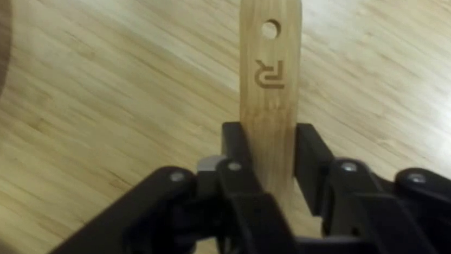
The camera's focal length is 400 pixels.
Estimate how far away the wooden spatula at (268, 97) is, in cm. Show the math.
True size: about 2.3 cm
Edges: (240, 96), (297, 99)
Apparent size = sqrt((297 - 240)^2 + (99 - 96)^2) = 57 px
Distance from the camera = focal length * true size / apparent size = 400 * 2.3 / 57 = 16.1 cm
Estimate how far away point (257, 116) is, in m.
0.159
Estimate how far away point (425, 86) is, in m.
0.244
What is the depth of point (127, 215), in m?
0.101
